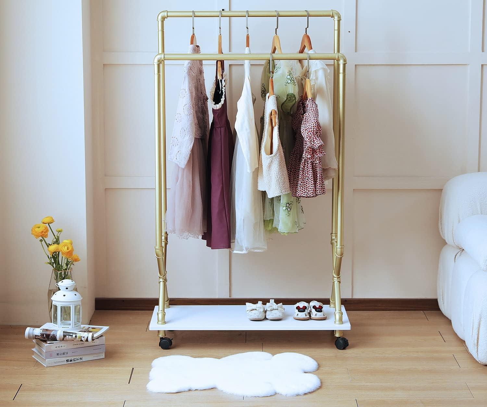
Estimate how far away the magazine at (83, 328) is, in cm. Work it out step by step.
Edge pixels: (40, 328), (105, 332)
Actual span: about 28.0 cm
Span in the image = sqrt((105 - 40)^2 + (332 - 328)^2) = 65 px
Focal length: about 510 px
Depth = focal length * actual span / span in the image = 510 * 28.0 / 65 = 219.7 cm
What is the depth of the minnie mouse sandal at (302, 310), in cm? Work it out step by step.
Edge pixels: (301, 301), (301, 320)
Actual span: about 8.6 cm
Span in the image = 320 - 301 = 19 px
Depth = focal length * actual span / span in the image = 510 * 8.6 / 19 = 230.8 cm
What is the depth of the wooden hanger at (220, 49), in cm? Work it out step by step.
Edge pixels: (220, 10), (220, 78)
Actual span: about 29.3 cm
Span in the image = 78 - 10 = 68 px
Depth = focal length * actual span / span in the image = 510 * 29.3 / 68 = 219.8 cm
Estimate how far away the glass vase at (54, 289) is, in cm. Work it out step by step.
Edge pixels: (62, 270), (51, 320)
Actual span: about 23.9 cm
Span in the image = sqrt((62 - 51)^2 + (320 - 270)^2) = 51 px
Depth = focal length * actual span / span in the image = 510 * 23.9 / 51 = 239.0 cm
